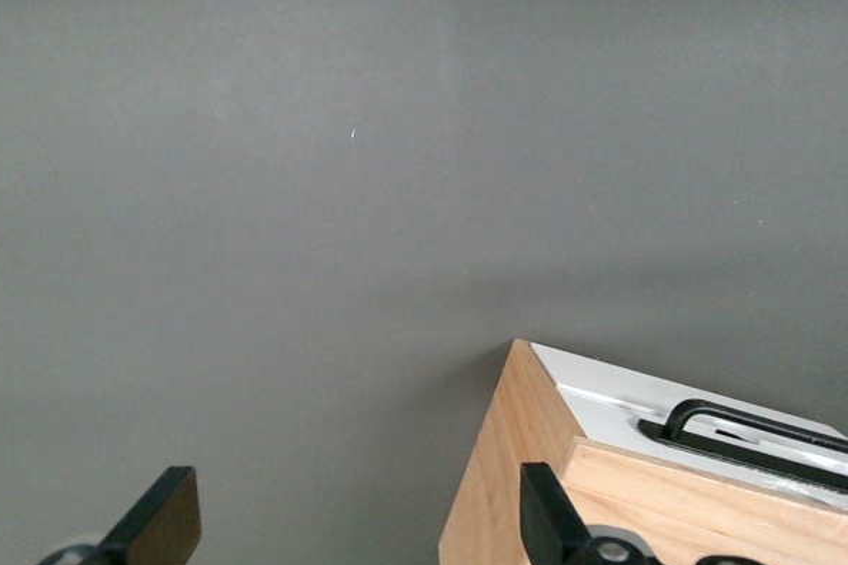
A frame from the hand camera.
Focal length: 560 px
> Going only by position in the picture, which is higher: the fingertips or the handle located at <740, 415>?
the handle located at <740, 415>
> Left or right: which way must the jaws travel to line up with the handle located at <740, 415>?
right
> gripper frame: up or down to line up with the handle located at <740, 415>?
down
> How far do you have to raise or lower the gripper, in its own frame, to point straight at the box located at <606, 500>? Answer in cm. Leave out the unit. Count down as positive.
9.1
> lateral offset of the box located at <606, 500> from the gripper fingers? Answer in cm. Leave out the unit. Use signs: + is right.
14.8
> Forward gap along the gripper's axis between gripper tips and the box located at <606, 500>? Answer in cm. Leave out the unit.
18.9
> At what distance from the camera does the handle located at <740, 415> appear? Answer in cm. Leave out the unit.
40.0
